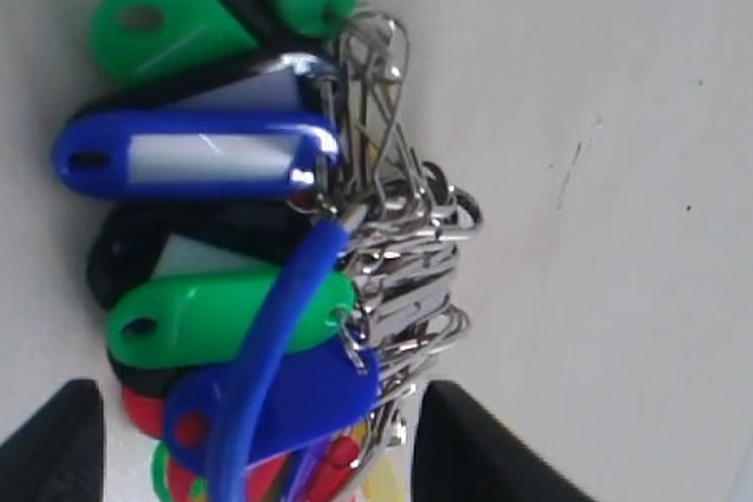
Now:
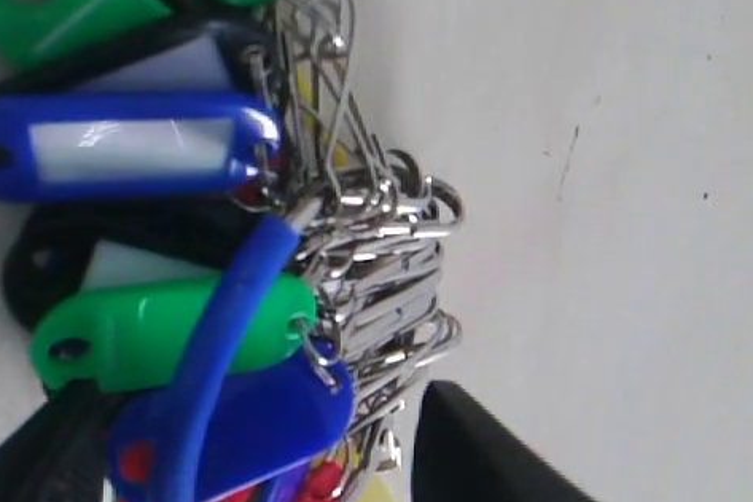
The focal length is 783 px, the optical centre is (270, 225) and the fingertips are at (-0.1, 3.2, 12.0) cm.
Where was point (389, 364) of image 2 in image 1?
[403, 351]
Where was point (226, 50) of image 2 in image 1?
[301, 76]
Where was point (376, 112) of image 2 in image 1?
[412, 128]
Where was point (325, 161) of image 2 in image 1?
[373, 172]
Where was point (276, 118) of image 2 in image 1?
[336, 135]
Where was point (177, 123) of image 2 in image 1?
[254, 137]
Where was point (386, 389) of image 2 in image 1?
[399, 374]
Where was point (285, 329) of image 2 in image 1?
[326, 317]
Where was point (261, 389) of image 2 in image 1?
[301, 369]
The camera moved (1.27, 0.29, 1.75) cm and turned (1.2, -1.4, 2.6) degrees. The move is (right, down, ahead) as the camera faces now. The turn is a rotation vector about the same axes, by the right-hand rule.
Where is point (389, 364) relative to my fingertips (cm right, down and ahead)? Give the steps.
Match in image 1: (403, 351)
Lens distortion: small
Without the rotation = (403, 351) rotated by (-1.2, 1.4, -2.6) degrees = (429, 362)
Parallax in x = 429 - 389 = 40 px
Pixels from centre = 429 - 270 = 159 px
Depth = (focal length · move right - pixels from centre · move ahead) / parallax = (783 · 1.27 - 159 · 1.75) / 40 = (994.41 - 278.25) / 40 = 716.16 / 40 = 17.9 cm
Right of the camera = (x - centre x) · depth / focal length = (389 - 270) · 17.9 / 783 = 2.7 cm
Down from the camera = (y - centre y) · depth / focal length = (364 - 225) · 17.9 / 783 = 3.2 cm
From the fingertips = (right, down, depth) - fingertips = (2.7, 3.2, 17.9) - (-0.1, 3.2, 12.0) = (2.8, 0.0, 5.9) cm
Between the fingers? no
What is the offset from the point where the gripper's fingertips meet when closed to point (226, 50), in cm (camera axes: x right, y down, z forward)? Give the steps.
Match in image 1: (301, 76)
Lens distortion: small
Without the rotation = (301, 76) rotated by (-1.2, 1.4, -2.6) degrees = (314, 91)
Parallax in x = 314 - 226 = 88 px
Pixels from centre = 314 - 270 = 44 px
Depth = (focal length · move right - pixels from centre · move ahead) / parallax = (783 · 1.27 - 44 · 1.75) / 88 = (994.41 - 77) / 88 = 917.41 / 88 = 10.4 cm
Right of the camera = (x - centre x) · depth / focal length = (226 - 270) · 10.4 / 783 = -0.6 cm
Down from the camera = (y - centre y) · depth / focal length = (50 - 225) · 10.4 / 783 = -2.3 cm
From the fingertips = (right, down, depth) - fingertips = (-0.6, -2.3, 10.4) - (-0.1, 3.2, 12.0) = (-0.5, -5.5, -1.6) cm
Between the fingers? no
